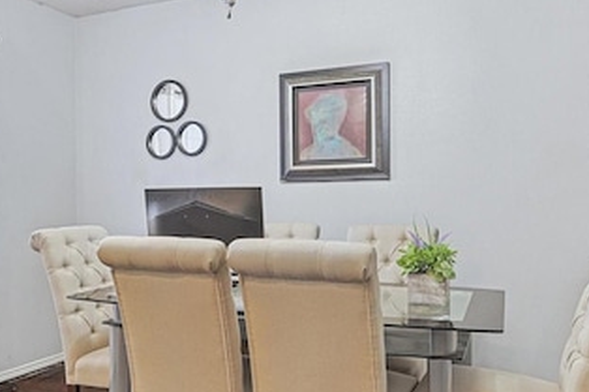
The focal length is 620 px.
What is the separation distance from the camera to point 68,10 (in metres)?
4.31

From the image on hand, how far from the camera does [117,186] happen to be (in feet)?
14.2

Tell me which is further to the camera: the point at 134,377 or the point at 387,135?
the point at 387,135

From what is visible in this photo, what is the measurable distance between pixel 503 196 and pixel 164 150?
2.17 meters

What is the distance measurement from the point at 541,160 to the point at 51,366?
10.9 ft

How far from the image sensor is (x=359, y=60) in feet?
12.0

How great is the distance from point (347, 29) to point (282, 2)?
469 millimetres

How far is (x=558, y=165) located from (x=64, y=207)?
10.5 feet

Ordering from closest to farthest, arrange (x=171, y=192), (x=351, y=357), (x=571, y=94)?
(x=351, y=357) → (x=171, y=192) → (x=571, y=94)

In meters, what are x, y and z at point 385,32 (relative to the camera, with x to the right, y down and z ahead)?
(0.51, -0.93, 3.61)

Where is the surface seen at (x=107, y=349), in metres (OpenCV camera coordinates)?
(-0.84, 0.69, 2.69)

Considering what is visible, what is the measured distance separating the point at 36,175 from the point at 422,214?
8.35ft

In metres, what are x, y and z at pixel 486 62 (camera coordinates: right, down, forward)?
(1.01, -0.71, 3.40)

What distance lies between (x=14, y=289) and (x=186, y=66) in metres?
1.86

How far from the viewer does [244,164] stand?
395 centimetres

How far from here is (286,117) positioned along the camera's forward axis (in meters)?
3.81

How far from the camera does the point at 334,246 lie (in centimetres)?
171

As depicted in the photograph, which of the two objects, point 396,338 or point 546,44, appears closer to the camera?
point 396,338

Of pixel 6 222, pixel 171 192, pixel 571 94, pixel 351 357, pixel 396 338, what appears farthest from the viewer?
pixel 6 222

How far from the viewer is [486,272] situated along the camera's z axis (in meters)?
3.38

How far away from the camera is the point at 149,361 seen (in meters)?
2.05

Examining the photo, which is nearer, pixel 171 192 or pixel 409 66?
pixel 171 192

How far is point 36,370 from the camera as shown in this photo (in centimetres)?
399
